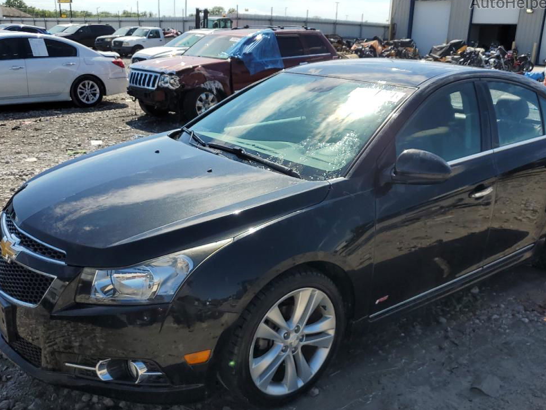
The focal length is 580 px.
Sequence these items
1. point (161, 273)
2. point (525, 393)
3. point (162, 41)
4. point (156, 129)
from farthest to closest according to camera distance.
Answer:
1. point (162, 41)
2. point (156, 129)
3. point (525, 393)
4. point (161, 273)

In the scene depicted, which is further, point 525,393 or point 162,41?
point 162,41

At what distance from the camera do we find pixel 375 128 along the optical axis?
336 centimetres

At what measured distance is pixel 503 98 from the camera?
13.4ft

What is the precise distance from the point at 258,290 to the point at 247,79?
8.65m

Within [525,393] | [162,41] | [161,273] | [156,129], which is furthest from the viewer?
[162,41]

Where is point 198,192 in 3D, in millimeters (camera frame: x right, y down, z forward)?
(-383, -65, 3039)

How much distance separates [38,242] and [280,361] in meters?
1.31

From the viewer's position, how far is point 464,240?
3.69 metres

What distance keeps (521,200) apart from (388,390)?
1.76 meters

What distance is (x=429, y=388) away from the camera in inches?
128

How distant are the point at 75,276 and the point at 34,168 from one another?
18.7 feet

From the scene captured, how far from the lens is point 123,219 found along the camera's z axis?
9.17 feet

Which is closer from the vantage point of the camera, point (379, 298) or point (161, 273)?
point (161, 273)

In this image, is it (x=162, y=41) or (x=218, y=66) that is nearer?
(x=218, y=66)

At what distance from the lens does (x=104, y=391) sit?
263 cm

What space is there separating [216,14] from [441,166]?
235 ft

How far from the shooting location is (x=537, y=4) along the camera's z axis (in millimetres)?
32856

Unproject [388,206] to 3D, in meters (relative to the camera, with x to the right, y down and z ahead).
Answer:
(0.64, 0.01, 3.22)

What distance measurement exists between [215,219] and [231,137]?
1238 millimetres

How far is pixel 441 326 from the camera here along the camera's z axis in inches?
155

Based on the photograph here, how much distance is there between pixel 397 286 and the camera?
3370mm

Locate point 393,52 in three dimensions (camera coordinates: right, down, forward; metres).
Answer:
(6.39, -8.05, 30.93)
